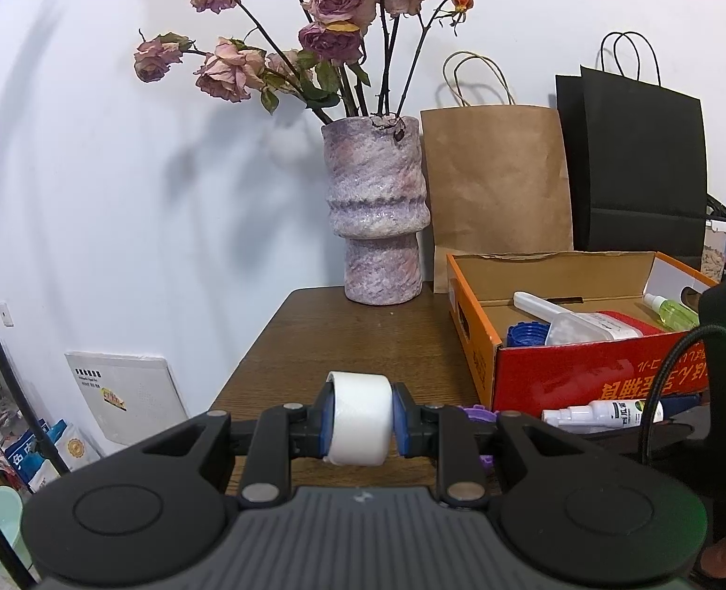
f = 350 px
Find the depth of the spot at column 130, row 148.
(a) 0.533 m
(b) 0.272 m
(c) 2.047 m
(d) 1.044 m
(a)

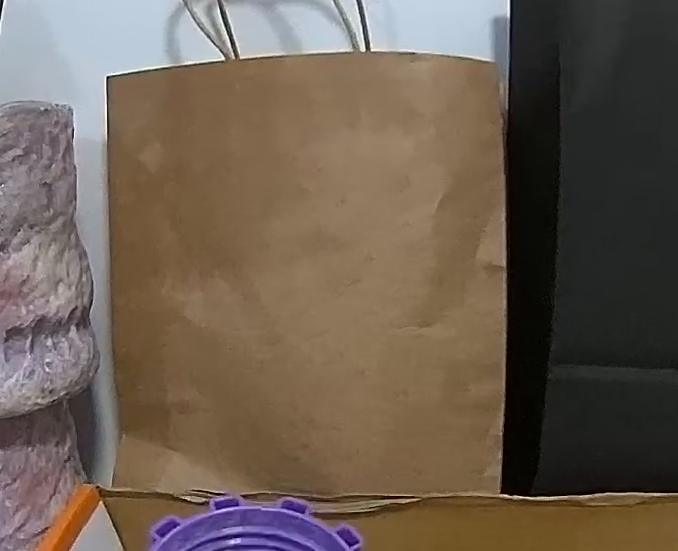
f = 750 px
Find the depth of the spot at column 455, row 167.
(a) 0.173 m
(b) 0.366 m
(b)

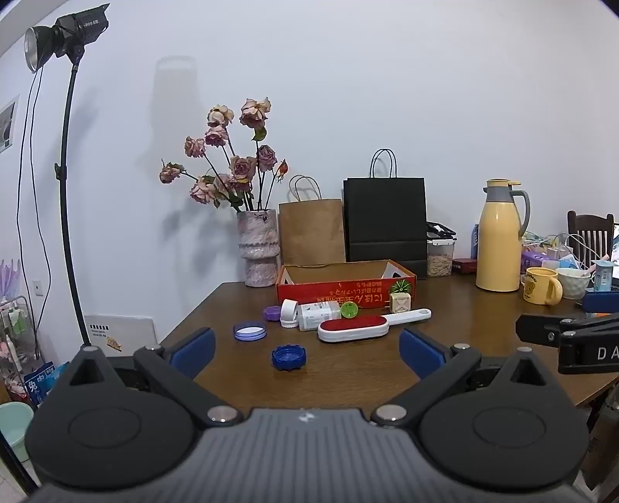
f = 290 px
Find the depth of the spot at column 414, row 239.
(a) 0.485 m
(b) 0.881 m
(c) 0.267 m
(b)

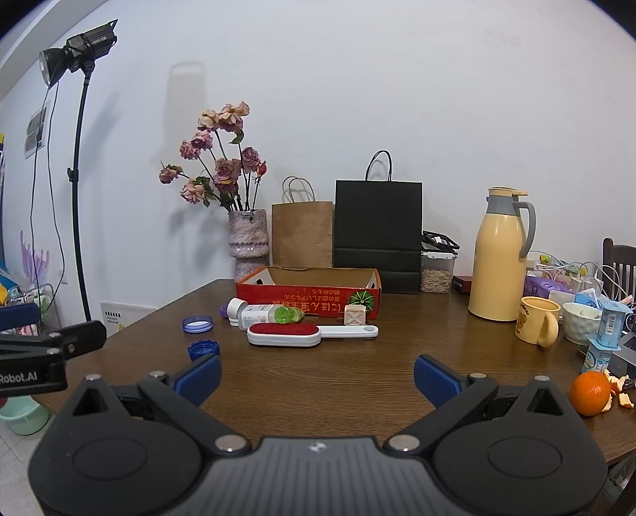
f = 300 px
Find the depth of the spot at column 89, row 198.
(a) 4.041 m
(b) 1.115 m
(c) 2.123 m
(b)

